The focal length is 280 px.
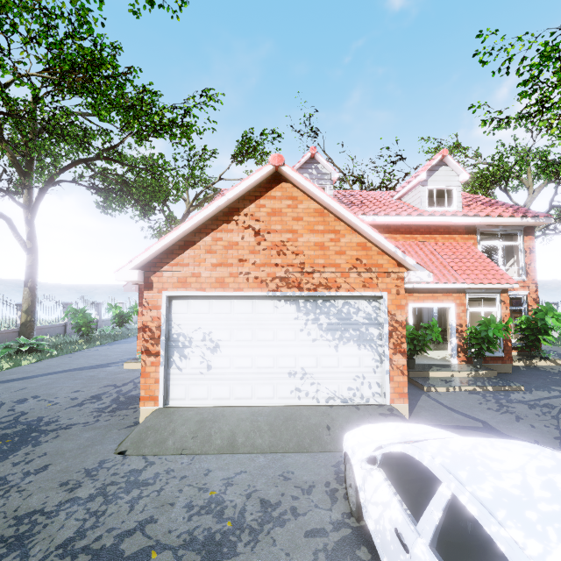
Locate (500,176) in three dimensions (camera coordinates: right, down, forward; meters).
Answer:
(14.40, -6.81, 18.39)

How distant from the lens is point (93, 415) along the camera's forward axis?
261 inches

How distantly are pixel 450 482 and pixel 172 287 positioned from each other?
19.3ft

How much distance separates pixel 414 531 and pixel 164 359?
5.50 metres

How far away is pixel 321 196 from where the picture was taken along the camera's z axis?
6352 mm

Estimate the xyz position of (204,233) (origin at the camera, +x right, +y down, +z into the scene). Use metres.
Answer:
(-1.76, -1.09, 6.50)

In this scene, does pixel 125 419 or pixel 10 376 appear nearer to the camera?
pixel 125 419

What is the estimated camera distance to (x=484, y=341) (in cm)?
960

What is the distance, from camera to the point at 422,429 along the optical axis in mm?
3906

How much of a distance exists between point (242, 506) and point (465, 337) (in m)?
10.1

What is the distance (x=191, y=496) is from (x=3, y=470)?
325 centimetres

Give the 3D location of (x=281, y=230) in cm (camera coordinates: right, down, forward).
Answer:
(3, -118, 657)

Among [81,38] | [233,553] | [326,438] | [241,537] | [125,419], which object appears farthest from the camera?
[81,38]

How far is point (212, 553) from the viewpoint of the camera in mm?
3004

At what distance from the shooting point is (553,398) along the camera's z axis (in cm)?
775

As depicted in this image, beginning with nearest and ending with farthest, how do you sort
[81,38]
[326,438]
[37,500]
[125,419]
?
[37,500] → [326,438] → [125,419] → [81,38]

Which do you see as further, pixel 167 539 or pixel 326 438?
pixel 326 438

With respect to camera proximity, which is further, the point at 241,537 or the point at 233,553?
the point at 241,537

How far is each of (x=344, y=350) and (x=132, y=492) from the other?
4621mm

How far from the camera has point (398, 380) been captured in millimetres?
6418

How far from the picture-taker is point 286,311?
21.5 ft

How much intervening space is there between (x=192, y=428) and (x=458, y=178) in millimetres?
14738

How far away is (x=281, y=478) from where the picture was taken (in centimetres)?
427
